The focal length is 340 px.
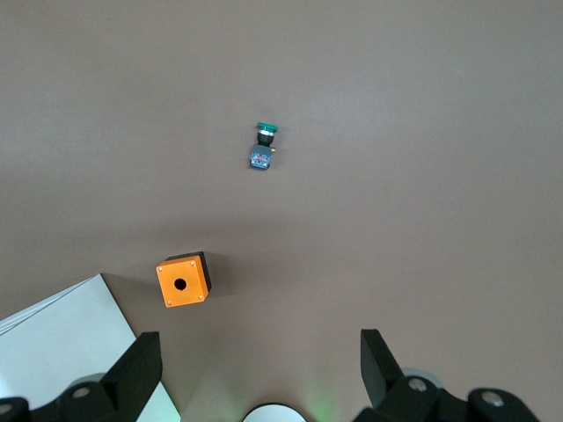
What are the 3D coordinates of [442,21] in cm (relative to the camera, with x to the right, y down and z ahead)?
(27.5, -32.9, 58.1)

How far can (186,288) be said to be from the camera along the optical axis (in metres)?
0.604

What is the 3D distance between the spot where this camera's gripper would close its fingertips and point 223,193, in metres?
0.495

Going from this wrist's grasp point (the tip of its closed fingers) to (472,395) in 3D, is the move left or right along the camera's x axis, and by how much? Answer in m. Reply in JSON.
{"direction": "right", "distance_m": 0.066}

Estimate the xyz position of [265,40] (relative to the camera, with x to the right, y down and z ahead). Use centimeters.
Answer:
(-3.2, -30.0, 59.3)

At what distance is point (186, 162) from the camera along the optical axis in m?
0.630

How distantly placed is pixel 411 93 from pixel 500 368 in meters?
0.578

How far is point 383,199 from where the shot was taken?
0.634 meters

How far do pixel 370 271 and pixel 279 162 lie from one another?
0.273 m

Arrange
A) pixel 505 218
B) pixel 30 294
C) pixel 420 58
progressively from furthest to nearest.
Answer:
pixel 30 294
pixel 505 218
pixel 420 58

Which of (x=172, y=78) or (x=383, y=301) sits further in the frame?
(x=383, y=301)

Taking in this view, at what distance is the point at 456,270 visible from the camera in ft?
2.146

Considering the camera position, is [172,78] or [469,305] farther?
[469,305]

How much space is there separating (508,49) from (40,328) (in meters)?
0.867

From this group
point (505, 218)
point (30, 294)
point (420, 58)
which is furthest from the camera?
point (30, 294)

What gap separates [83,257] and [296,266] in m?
0.420

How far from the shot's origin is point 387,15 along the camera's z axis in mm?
581

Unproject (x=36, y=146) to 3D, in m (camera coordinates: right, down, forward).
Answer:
(-0.462, -0.123, 0.630)

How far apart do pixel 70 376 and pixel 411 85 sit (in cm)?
71.6

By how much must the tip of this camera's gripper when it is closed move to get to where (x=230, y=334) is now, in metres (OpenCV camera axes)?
(-0.097, 0.187, 0.521)

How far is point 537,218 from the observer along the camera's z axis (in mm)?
634

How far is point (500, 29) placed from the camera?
581 mm

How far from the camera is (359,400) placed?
0.704m

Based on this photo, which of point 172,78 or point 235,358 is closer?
point 172,78

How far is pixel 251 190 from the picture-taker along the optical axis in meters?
0.637

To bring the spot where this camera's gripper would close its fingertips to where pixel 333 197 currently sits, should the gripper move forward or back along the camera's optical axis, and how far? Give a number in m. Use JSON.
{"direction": "forward", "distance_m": 0.472}

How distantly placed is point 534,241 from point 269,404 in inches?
24.35
